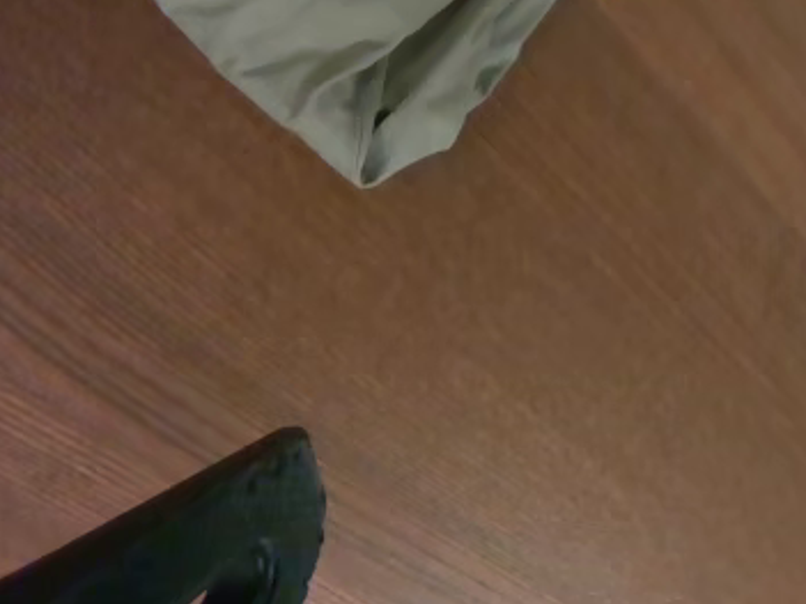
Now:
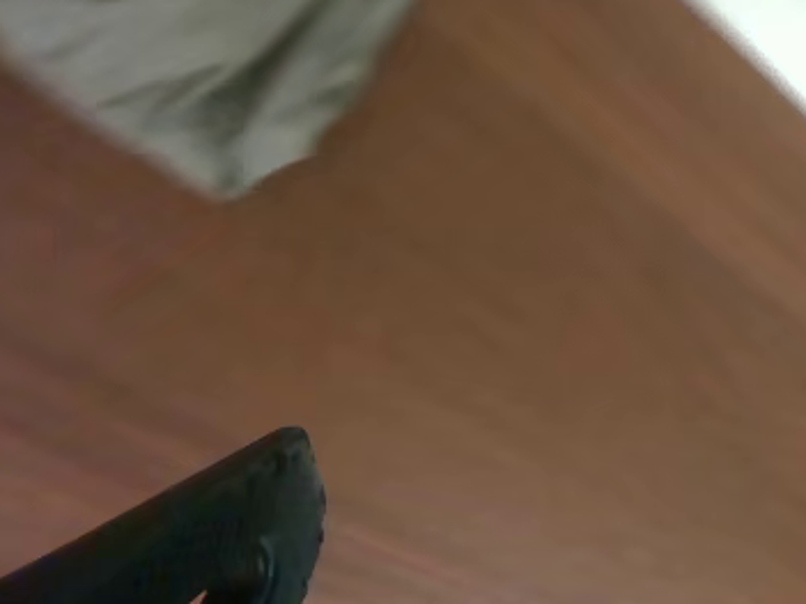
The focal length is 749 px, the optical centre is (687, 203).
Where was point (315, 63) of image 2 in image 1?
[477, 45]
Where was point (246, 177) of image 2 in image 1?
[388, 165]
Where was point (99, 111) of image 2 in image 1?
[247, 80]
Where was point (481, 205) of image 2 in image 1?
[619, 213]
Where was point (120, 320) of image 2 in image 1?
[245, 306]
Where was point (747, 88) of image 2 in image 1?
out of view
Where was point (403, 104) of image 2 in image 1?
[554, 93]
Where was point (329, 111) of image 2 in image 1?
[478, 97]
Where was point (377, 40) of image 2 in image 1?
[539, 20]
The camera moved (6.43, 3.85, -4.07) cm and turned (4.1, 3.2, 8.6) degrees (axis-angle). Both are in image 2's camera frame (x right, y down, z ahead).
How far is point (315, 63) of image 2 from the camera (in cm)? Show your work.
Match in image 1: (477, 45)
Lens distortion: small
With the camera's turn undone = (477, 45) rotated by (-4.1, -3.2, -8.6) degrees = (416, 134)
Disparity in x = 416 - 315 = 101 px
Pixels from centre = 416 - 687 = -271 px
Depth = (focal length * move right - pixels from centre * move ahead) / disparity = (749 * 6.43 - (-271) * (-4.07)) / 101 = (4816.07 - 1102.97) / 101 = 3713.1 / 101 = 36.8 cm
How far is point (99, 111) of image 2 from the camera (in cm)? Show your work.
Match in image 1: (247, 80)
Lens distortion: too large to triangulate
Depth by eye: about 31.7 cm
